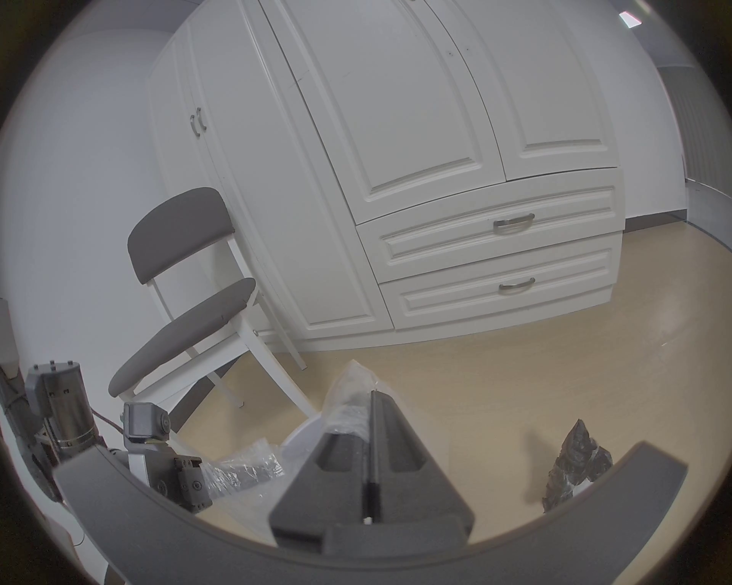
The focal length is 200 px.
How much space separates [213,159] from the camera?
0.49m

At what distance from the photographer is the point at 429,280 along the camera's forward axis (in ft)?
1.79

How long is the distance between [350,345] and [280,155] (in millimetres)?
699

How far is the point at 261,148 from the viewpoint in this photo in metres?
0.45

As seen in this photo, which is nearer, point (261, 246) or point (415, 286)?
point (415, 286)

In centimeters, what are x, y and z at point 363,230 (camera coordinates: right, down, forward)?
(-0.8, -16.7, 51.6)

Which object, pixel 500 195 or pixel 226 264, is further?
pixel 226 264

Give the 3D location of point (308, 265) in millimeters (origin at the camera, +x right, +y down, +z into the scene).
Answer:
(-186, -90, 620)

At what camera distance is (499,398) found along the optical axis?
15.24 inches

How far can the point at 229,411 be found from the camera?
65.8 centimetres

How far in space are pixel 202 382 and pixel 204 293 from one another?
0.48 m

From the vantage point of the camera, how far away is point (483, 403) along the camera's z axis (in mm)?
398

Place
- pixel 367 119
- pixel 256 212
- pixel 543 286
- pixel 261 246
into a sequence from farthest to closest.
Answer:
pixel 261 246
pixel 256 212
pixel 543 286
pixel 367 119

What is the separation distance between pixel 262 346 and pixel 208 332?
0.10m

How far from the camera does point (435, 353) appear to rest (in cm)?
60.7

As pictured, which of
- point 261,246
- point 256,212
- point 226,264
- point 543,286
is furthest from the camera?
point 226,264

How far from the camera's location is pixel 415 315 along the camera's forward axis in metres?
0.62

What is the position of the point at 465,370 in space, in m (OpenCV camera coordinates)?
(0.282, 0.220, 0.503)

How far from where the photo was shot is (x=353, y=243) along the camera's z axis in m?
0.55

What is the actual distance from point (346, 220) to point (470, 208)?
31.9cm

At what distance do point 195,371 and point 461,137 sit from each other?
0.73 meters

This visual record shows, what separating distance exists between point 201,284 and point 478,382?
47.47 inches
